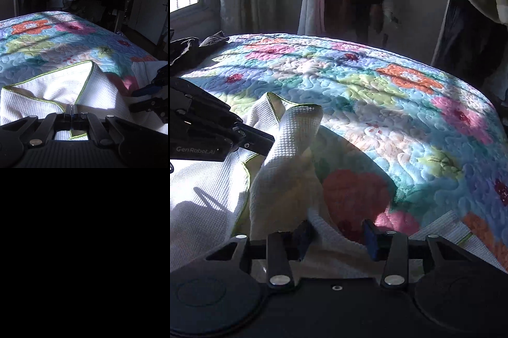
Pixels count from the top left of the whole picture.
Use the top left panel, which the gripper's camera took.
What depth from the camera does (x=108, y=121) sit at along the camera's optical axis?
0.088 metres

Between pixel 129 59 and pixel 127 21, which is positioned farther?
pixel 127 21

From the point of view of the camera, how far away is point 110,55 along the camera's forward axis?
314 mm

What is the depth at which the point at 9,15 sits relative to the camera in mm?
727

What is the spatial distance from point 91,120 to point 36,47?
273 millimetres

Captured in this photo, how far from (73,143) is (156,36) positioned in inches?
110.30

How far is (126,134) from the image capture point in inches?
2.69

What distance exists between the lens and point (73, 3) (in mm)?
1039

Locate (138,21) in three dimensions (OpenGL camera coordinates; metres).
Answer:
(1.341, 1.462, -2.379)

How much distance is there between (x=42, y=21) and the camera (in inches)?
18.42

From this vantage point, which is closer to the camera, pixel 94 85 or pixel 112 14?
pixel 94 85

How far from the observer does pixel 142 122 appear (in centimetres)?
18.1

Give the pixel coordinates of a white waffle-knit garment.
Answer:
(52,85)

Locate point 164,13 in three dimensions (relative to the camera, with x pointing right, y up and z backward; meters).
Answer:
(1.679, 1.378, -1.716)

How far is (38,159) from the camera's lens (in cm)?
4.5

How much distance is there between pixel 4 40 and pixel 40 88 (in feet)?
0.901

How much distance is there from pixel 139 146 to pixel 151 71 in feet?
0.827

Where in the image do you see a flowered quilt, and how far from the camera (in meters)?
[20,47], 0.293 meters

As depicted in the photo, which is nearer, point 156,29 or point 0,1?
point 0,1
